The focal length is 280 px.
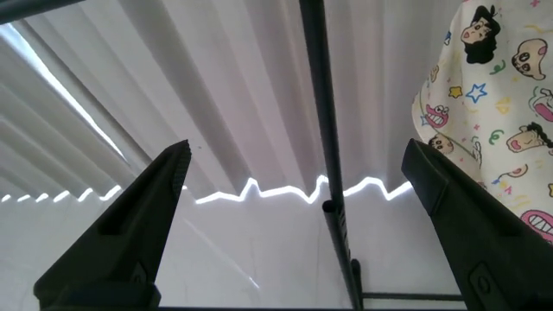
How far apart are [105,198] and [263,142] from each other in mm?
1082

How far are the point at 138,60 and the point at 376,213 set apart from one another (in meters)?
1.07

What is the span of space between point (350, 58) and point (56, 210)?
184.3cm

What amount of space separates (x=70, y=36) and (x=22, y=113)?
1.900 feet

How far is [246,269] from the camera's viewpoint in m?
1.21

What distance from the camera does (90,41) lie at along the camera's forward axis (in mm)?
842

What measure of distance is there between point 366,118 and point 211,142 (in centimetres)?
60.2

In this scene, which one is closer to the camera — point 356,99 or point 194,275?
point 356,99

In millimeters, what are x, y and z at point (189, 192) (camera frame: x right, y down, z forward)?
(-420, 188, 1450)

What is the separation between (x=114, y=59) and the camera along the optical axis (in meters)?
0.88

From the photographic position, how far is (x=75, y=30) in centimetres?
82.4

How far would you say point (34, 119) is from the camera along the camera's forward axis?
3.935 feet

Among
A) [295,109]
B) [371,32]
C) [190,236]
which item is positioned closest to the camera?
[371,32]

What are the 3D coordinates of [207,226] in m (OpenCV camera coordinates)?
(-0.310, 0.347, 1.376)

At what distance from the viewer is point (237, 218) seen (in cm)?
135.9

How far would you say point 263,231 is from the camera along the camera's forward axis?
129.1 centimetres

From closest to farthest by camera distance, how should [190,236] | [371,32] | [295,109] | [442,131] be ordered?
[442,131], [371,32], [295,109], [190,236]

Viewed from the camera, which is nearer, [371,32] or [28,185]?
[371,32]

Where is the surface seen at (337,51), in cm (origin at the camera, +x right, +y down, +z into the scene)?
(19.0, -30.0, 81.2)

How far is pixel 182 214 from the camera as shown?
1444 millimetres

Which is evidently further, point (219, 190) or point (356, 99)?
point (219, 190)

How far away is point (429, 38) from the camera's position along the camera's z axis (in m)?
0.72

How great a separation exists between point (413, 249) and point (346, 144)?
479 millimetres
